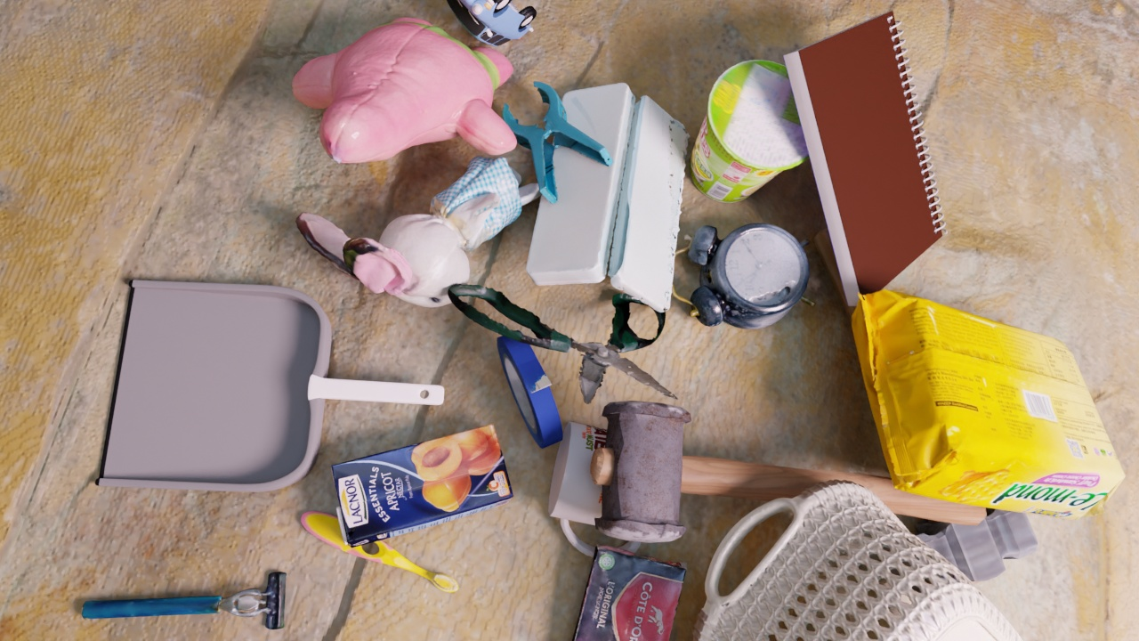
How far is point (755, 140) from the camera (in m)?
0.662
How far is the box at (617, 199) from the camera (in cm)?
70.4
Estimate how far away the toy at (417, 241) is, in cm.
67.8
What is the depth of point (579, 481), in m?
0.614
